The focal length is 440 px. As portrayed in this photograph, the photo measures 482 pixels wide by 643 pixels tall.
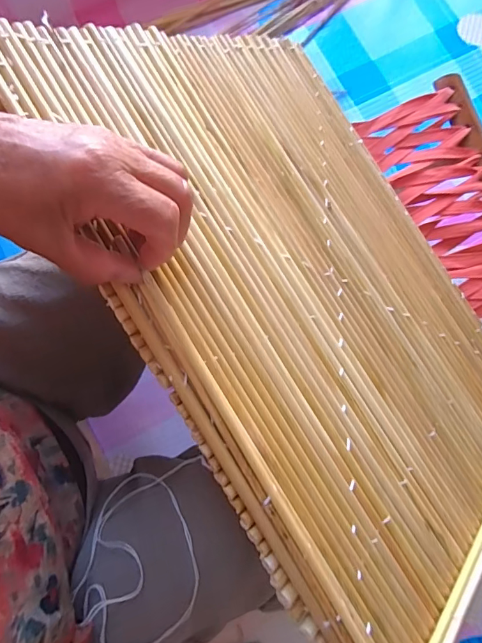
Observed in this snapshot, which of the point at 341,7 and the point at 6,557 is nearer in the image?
the point at 6,557

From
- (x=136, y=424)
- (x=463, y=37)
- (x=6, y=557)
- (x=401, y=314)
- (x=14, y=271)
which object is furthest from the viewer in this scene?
(x=463, y=37)

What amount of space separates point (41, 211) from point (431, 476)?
318mm

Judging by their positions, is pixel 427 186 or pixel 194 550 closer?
pixel 194 550

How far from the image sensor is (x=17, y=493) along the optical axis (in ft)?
0.906

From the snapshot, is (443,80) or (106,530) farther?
(443,80)

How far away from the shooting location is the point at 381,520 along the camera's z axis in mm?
288

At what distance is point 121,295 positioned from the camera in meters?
0.250

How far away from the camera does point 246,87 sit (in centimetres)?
39.2

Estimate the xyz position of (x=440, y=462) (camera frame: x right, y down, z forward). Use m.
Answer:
(0.155, 0.110, 0.342)

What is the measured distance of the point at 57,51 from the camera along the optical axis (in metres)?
0.289

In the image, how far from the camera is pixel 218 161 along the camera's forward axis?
0.336 metres

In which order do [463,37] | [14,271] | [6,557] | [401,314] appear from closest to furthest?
1. [6,557]
2. [14,271]
3. [401,314]
4. [463,37]

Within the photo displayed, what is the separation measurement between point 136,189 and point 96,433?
0.507 m

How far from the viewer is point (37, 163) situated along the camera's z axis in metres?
0.193

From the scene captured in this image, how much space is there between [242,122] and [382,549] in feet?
1.110

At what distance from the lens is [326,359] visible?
0.316 meters

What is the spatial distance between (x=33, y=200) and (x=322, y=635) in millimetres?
268

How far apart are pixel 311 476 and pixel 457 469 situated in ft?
0.501

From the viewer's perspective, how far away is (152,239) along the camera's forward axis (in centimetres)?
22.3

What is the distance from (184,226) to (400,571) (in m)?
0.253

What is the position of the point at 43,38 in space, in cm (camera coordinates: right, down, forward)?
(-13.0, -18.4, 28.4)

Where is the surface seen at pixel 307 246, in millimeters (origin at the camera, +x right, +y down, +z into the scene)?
(53, -60, 353)
